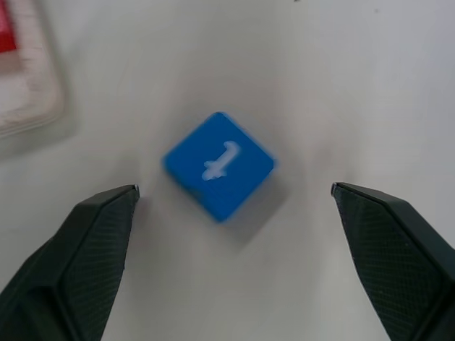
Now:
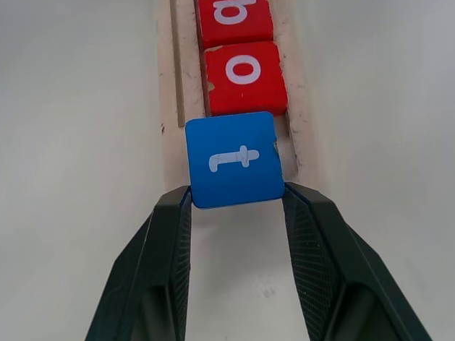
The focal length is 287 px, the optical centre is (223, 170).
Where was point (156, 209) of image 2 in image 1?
on the gripper
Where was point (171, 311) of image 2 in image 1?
on the gripper
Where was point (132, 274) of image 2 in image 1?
on the gripper
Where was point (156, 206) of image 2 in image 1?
on the gripper
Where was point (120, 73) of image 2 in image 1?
out of view
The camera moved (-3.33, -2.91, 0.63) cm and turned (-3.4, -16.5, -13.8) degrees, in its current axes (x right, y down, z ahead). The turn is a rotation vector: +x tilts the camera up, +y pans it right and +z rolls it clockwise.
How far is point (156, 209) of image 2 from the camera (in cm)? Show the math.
Match in image 1: it moves with the camera, so can't triangulate
Estimated depth ≈ 7.5 cm
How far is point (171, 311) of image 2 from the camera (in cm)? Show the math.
Match in image 1: it moves with the camera, so can't triangulate
Estimated depth ≈ 6.3 cm
